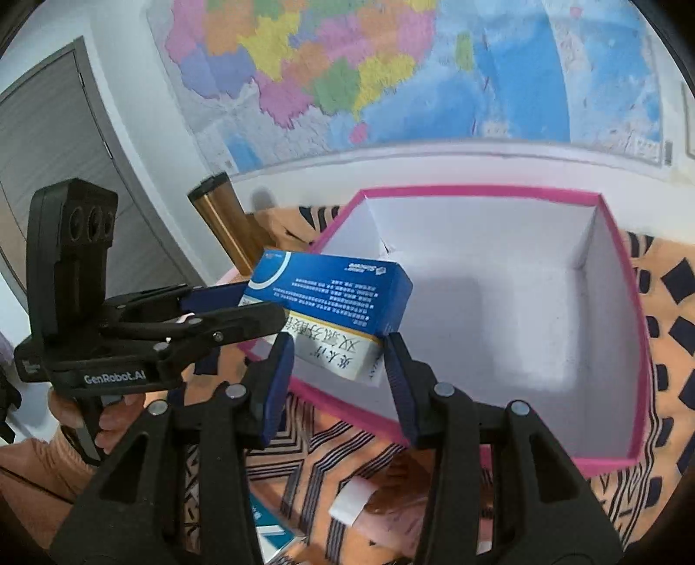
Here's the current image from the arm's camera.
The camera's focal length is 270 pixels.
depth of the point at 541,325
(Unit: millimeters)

207

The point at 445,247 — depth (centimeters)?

32.1

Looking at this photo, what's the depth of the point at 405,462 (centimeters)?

16.7

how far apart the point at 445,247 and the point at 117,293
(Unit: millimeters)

1425

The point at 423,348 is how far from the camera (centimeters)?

25.3

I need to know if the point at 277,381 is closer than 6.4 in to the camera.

Yep

